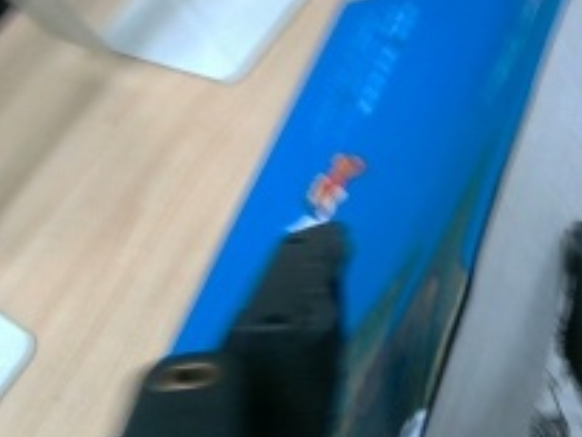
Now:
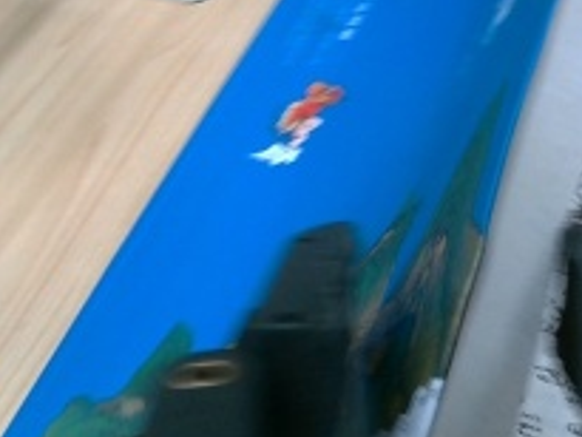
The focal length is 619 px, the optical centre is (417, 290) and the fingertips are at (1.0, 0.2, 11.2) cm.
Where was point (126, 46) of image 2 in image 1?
[166, 126]
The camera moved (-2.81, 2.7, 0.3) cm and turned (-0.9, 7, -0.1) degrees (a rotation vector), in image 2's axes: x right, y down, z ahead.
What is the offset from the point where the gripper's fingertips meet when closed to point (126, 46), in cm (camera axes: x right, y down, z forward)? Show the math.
Match in image 1: (166, 126)
Lens distortion: small
With the camera's turn undone = (166, 126) rotated by (0.9, -7, 0.1) degrees = (72, 105)
Parallax in y = 105 - 46 = 59 px
Pixels from centre = 105 - 290 = -185 px
Depth = (focal length * move down - pixels from centre * move ahead) / parallax = (619 * 2.7 - (-185) * 0.3) / 59 = (1671.3 - (-55.5)) / 59 = 1726.8 / 59 = 29.3 cm
Right of the camera = (x - centre x) * depth / focal length = (126 - 417) * 29.3 / 619 = -13.8 cm
Down from the camera = (y - centre y) * depth / focal length = (46 - 290) * 29.3 / 619 = -11.5 cm
From the fingertips = (right, down, depth) - fingertips = (-13.8, -11.5, 29.3) - (1.0, 0.2, 11.2) = (-14.8, -11.7, 18.1) cm
Between the fingers? no
